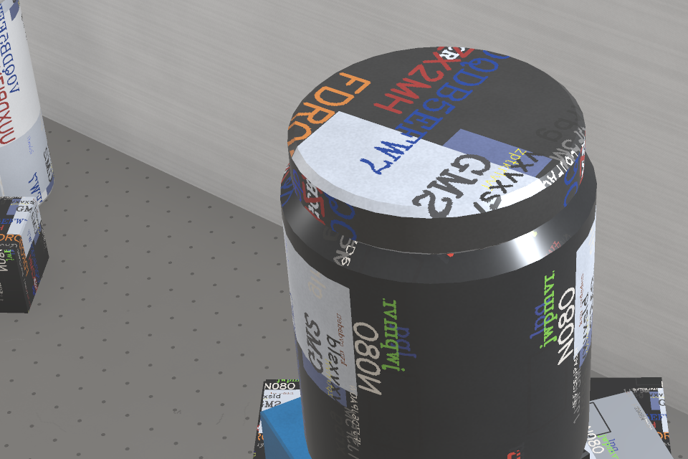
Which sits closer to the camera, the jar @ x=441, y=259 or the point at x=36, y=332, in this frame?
the jar @ x=441, y=259
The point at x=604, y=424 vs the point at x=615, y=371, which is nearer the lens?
the point at x=604, y=424
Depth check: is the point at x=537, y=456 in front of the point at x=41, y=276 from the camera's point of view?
yep
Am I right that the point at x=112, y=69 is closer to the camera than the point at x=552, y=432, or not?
nope
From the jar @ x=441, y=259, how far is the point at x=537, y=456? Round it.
8 cm
